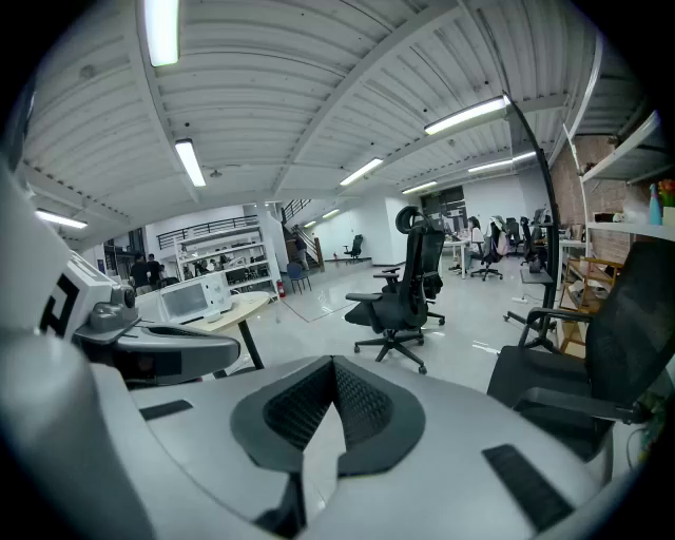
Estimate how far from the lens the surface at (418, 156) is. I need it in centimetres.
301.9 cm.
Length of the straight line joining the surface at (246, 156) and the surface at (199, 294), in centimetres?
266.6 cm.
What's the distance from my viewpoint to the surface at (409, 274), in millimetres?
880 mm.
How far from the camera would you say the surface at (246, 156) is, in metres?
2.203 m.
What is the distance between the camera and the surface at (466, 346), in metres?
1.113 m.
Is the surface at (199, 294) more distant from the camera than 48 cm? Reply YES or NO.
YES.
